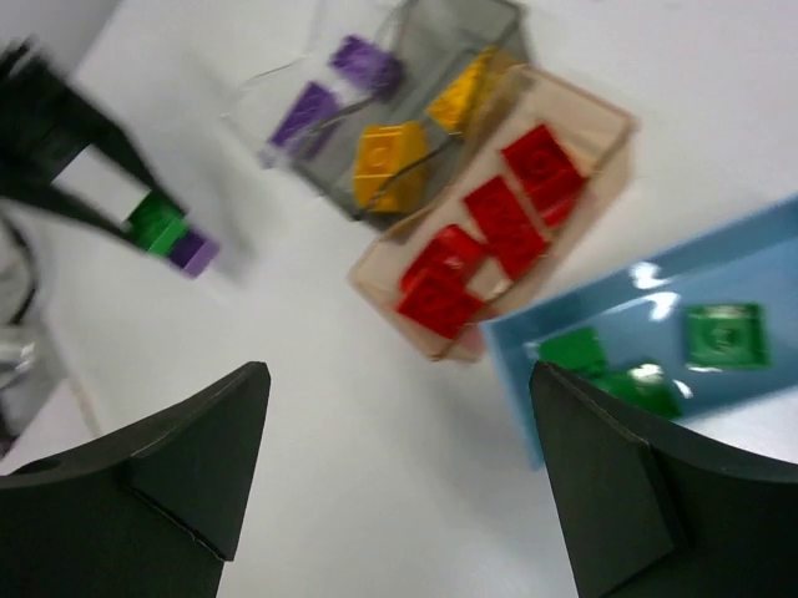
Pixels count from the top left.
**To set a cup down as far from the green lego at (725, 333) as possible, which side of the image should it go on, left or right?**
Left.

**Would 'it's to the right of the green brick at (577, 351)' be a correct hint for locating the green lego at (725, 333) in this photo?**
Yes.

**Relative to the green brick at (577, 351), is a leftward gripper move in the camera view a move toward or away from it?**
Away from.

